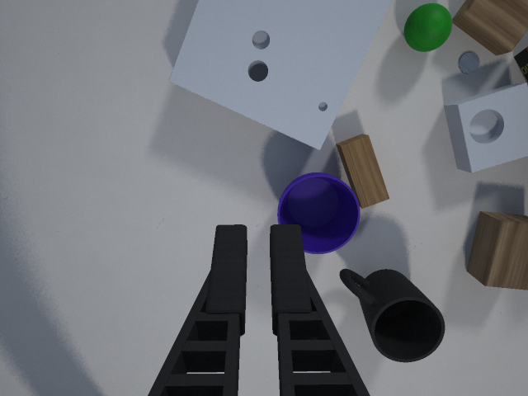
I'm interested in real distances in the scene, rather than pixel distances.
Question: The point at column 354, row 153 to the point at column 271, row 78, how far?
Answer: 112 millimeters.

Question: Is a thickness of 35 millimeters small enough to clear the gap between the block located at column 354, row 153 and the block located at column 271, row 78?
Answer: Nope.

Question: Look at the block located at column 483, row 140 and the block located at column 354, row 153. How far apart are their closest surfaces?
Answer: 85 millimeters.

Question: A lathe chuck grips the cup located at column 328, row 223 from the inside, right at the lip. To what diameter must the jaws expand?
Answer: 77 millimeters.

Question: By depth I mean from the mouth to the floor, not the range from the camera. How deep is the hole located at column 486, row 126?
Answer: 10 millimeters.

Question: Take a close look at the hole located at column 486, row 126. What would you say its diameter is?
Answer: 34 millimeters.

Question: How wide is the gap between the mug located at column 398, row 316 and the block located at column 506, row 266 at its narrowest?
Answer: 62 millimeters.

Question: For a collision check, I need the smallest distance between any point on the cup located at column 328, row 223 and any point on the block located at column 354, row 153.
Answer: 7 millimeters.

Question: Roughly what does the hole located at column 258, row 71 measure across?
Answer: 19 millimeters.

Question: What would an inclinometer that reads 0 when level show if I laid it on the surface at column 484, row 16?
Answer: 0 degrees.

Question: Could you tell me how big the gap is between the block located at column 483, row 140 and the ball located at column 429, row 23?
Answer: 57 millimeters.

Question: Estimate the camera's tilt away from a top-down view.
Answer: 13 degrees.

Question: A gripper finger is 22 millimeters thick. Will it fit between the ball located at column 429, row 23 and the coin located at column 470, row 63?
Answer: Yep.

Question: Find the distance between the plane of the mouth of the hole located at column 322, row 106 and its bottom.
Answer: 4 millimeters.

